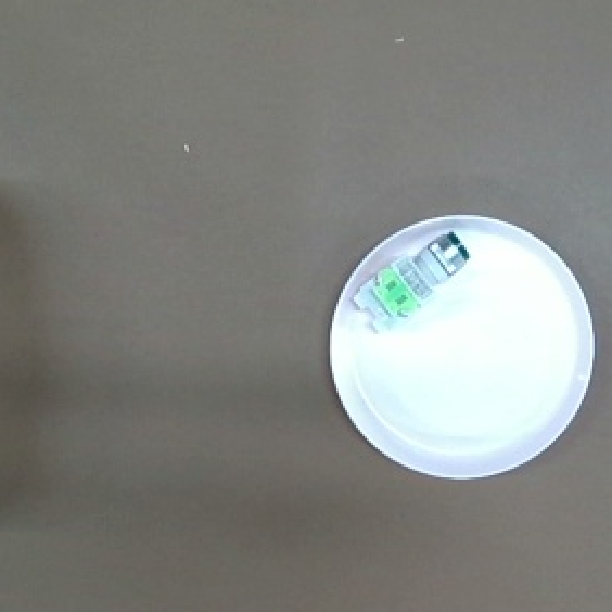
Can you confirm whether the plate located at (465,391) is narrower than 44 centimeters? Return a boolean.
True
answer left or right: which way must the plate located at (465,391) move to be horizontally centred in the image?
Left
